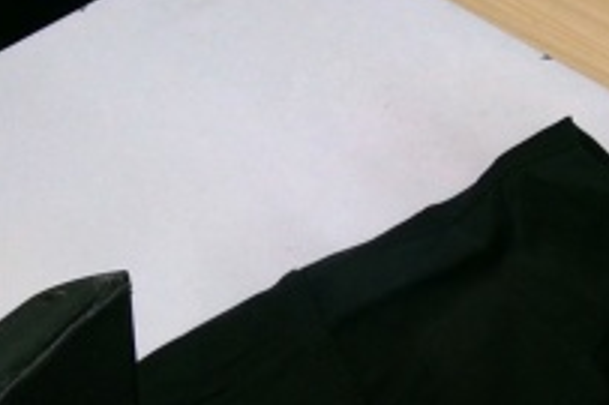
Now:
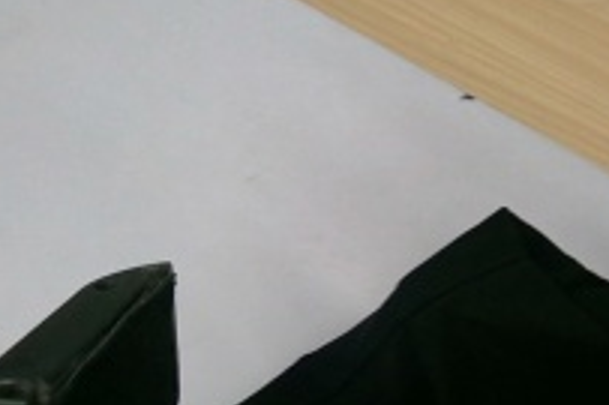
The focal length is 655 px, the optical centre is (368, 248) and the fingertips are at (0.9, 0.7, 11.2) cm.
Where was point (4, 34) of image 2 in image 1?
[200, 2]
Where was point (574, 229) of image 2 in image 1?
out of view
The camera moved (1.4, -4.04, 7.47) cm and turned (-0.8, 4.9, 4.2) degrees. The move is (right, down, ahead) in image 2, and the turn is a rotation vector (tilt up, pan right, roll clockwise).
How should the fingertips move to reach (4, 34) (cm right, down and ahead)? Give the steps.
Match in image 1: (200, 2)
Lens distortion: small
With the camera's turn undone = (200, 2) rotated by (0.8, -4.9, -4.2) degrees = (119, 0)
Parallax in x = 119 - 4 = 115 px
Pixels from centre = 119 - 368 = -249 px
Depth = (focal length * move right - pixels from centre * move ahead) / parallax = (655 * 1.4 - (-249) * 7.47) / 115 = (917 - (-1860.03)) / 115 = 2777.03 / 115 = 24.1 cm
Right of the camera ~ -13.5 cm
Down from the camera ~ -8.0 cm
From the fingertips = (right, down, depth) - fingertips = (-13.5, -8.0, 24.1) - (0.9, 0.7, 11.2) = (-14.4, -8.7, 12.9) cm
Between the fingers? no
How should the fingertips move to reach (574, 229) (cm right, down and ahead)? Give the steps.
Match in image 1: out of view, so can't triangulate
Estimated depth ~ 15.9 cm
Right of the camera = (x - centre x) * depth / focal length = (574 - 368) * 15.9 / 655 = 5.0 cm
Down from the camera = (y - centre y) * depth / focal length = (229 - 248) * 15.9 / 655 = -0.5 cm
From the fingertips = (right, down, depth) - fingertips = (5.0, -0.5, 15.9) - (0.9, 0.7, 11.2) = (4.1, -1.2, 4.7) cm
Between the fingers? no
